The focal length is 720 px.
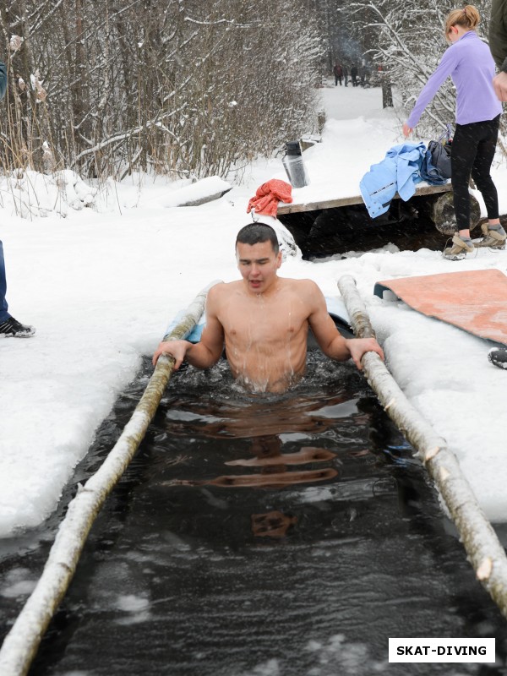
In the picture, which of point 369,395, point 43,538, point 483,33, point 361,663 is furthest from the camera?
point 483,33

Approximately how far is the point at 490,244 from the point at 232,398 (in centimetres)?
407

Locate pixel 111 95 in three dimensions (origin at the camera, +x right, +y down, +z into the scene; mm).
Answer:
(-2338, -3989, 11844)

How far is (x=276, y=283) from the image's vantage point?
402cm

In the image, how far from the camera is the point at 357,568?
87.2 inches

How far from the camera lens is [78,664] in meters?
1.87

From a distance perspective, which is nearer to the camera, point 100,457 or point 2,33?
point 100,457

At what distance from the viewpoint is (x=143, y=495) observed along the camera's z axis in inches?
111

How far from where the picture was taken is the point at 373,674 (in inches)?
70.2

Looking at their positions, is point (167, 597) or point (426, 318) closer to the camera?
point (167, 597)

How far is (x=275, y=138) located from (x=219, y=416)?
17999 mm

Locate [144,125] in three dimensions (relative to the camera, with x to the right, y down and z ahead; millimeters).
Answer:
(-1676, -3280, 11133)

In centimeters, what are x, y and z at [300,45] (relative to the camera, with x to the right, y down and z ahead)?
(182, -1137, 2802)

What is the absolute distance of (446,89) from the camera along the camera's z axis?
596 inches

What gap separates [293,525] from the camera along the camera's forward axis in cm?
249

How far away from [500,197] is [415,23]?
64.1ft

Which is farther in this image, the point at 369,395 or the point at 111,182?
the point at 111,182

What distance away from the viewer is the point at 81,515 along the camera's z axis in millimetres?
2273

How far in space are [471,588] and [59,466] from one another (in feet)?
5.43

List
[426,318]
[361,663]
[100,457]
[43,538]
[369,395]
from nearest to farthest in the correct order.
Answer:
[361,663], [43,538], [100,457], [369,395], [426,318]

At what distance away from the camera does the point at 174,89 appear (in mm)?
11953

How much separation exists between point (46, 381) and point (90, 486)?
5.18ft

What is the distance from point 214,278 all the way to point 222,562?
4456 millimetres
